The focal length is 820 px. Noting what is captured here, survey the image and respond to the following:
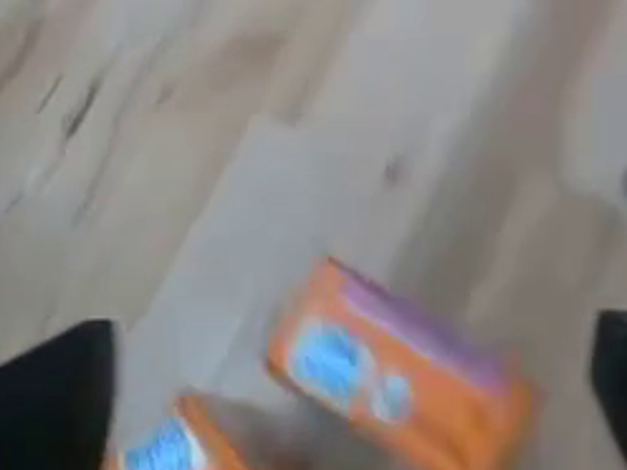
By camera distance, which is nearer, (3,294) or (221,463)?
(221,463)

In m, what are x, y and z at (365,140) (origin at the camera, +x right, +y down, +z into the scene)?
(0.025, -0.046, 0.397)

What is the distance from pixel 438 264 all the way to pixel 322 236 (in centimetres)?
5.5

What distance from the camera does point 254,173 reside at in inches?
15.74

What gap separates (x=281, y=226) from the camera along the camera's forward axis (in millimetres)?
392

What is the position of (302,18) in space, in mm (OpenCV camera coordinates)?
(-6, -109, 410)

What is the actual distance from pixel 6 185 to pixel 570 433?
292mm

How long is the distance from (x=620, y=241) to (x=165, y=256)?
0.21 meters

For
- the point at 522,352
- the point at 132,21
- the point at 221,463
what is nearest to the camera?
the point at 221,463

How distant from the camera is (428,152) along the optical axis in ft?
1.29

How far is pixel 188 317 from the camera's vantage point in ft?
1.26

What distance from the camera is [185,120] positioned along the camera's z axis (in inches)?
16.20

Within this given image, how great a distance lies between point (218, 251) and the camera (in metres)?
0.39

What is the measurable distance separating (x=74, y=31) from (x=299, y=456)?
0.798 feet

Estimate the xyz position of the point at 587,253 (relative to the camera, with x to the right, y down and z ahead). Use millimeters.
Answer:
(122, 8, 372)

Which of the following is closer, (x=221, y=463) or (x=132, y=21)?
(x=221, y=463)

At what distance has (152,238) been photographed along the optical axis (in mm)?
396

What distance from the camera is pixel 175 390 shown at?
37.4 cm

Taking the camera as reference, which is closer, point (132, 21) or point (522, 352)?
point (522, 352)

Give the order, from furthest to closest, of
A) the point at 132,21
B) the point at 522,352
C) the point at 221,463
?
the point at 132,21, the point at 522,352, the point at 221,463

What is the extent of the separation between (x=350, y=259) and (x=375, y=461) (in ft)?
0.30

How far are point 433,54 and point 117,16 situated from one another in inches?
6.46

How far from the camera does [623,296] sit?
0.37 m
